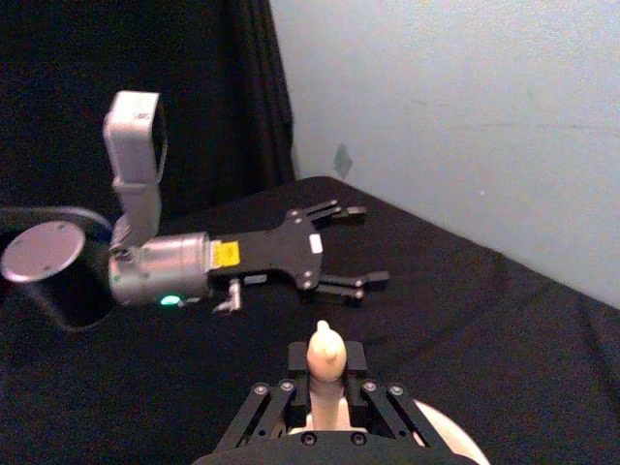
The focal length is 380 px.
> Report the depth value at the handle at <325, 360>. (Unit: metres) A rough figure will do. Just the number.
0.14
> Depth to the point at <386, 61>, please. (Unit: metres) A rough figure will do. Just the number.
0.58
> Is the point at <175, 238> nearer to the point the photo was taken from than the point at <506, 157>? Return a boolean.
True
> What depth would a depth sensor at the camera report for the point at <230, 209>? (Unit: metres) A rough figure will do. Just the number.
0.76
> Along the viewing direction, how far away is the point at <375, 158>? (Unit: metres) A rough figure will do. Just the number.
0.69
> Next: the point at <291, 73> or the point at <121, 136>, which is closer to the camera?
point at <121, 136>
> What's the straight distance from the point at <230, 209> over to the handle at <325, 360>? (Unit: metres) A rough figure will do. Just the number.
0.65
> How far is the point at <386, 61> from the point at <375, 158>? (Unit: metres) A rough figure will do. Just the number.
0.17
